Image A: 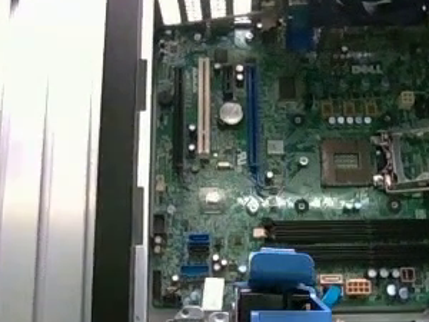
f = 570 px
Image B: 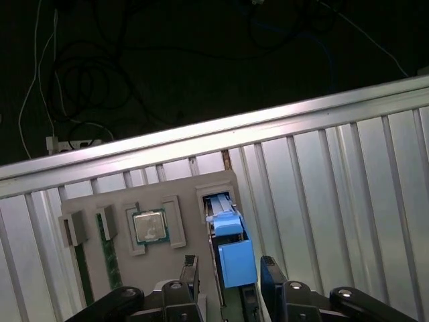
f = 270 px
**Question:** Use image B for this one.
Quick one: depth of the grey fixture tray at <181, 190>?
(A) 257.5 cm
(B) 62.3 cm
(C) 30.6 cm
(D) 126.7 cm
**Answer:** C

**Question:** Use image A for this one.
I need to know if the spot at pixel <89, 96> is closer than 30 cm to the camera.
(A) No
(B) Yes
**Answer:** A

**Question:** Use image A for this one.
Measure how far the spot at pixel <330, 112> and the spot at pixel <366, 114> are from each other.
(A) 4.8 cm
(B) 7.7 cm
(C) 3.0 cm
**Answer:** C

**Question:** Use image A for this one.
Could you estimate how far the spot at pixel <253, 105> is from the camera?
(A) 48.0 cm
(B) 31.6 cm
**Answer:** A

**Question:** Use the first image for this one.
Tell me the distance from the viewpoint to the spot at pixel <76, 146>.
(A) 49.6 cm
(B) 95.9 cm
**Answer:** A

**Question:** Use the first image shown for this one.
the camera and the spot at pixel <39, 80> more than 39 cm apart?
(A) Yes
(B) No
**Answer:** A

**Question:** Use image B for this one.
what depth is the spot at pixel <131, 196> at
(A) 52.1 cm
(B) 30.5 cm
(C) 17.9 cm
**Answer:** B

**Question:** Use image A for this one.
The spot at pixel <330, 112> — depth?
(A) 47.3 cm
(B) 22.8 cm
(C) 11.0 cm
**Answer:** A

